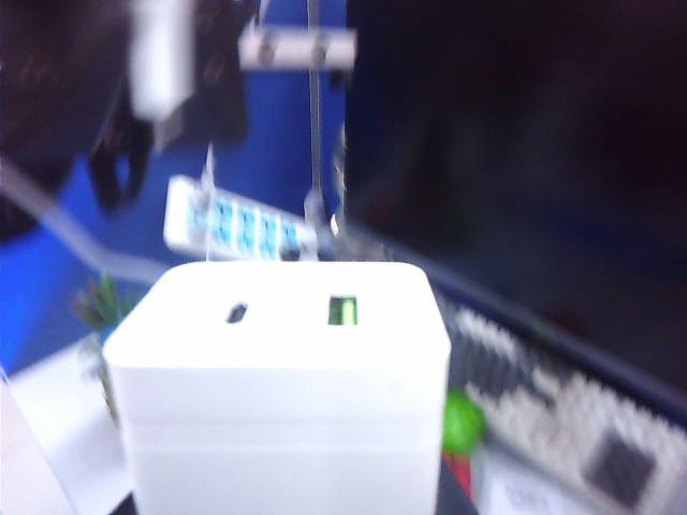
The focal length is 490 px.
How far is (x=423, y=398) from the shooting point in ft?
0.24

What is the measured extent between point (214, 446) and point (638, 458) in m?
0.65

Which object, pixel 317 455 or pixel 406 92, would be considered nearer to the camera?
pixel 317 455

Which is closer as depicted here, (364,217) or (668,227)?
(668,227)

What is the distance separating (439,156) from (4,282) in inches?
22.62

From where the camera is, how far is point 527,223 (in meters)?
0.50

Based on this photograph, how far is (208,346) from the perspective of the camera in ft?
0.24

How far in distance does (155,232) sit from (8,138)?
67.7cm

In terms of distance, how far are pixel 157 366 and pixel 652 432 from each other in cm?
68.6

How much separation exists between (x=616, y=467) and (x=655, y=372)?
157mm

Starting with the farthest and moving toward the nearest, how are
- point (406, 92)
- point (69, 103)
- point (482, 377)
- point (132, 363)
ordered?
point (482, 377)
point (406, 92)
point (69, 103)
point (132, 363)

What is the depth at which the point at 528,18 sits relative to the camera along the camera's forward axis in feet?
1.35

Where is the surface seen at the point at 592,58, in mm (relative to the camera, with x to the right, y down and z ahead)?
(194, -158, 392)

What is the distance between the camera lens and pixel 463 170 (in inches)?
20.70

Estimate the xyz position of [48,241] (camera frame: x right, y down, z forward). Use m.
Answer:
(-0.401, -0.018, 0.654)

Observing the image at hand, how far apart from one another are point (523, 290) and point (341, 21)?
1.645 feet

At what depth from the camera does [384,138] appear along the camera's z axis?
583 mm

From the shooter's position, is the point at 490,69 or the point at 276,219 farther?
the point at 276,219

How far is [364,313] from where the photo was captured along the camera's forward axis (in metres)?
0.08

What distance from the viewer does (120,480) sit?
589 millimetres

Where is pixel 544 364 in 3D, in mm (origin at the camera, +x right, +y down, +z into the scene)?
(269, 150, 676)

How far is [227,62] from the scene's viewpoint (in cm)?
15.9

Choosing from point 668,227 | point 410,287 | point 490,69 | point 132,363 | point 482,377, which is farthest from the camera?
point 482,377
